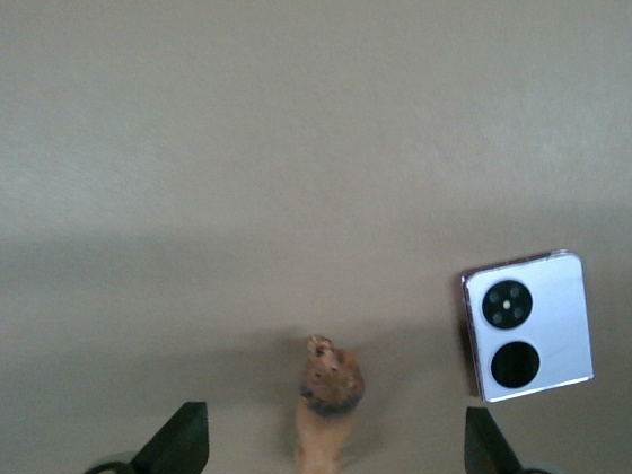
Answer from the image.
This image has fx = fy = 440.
On the horizontal axis of the image, the gripper is positioned relative to the phone on the left.
The horizontal direction the phone must move in the image to reach the lion statue is left.
Considering only the image's vertical axis, the way the lion statue lies from the phone is down.
